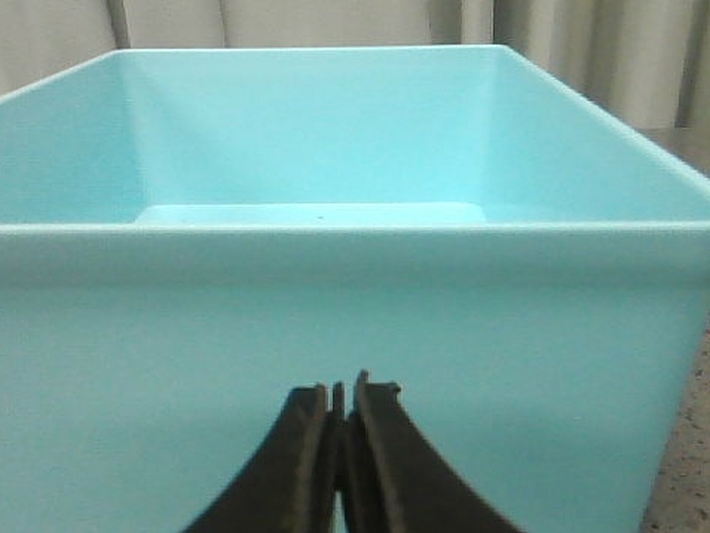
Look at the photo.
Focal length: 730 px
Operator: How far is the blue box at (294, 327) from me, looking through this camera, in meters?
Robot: From where the picture was taken, the blue box at (294, 327) is about 0.168 m away.
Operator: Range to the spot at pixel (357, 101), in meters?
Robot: The camera sees the spot at pixel (357, 101) at a depth of 0.450 m.
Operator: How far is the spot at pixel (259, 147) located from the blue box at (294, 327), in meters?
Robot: The Euclidean distance from the spot at pixel (259, 147) to the blue box at (294, 327) measures 0.310 m.
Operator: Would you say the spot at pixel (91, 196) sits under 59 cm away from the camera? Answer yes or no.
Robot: yes
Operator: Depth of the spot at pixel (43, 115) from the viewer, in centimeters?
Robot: The camera is separated from the spot at pixel (43, 115) by 33.4 cm.
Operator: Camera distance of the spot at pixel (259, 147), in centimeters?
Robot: The estimated depth of the spot at pixel (259, 147) from the camera is 46.1 cm.
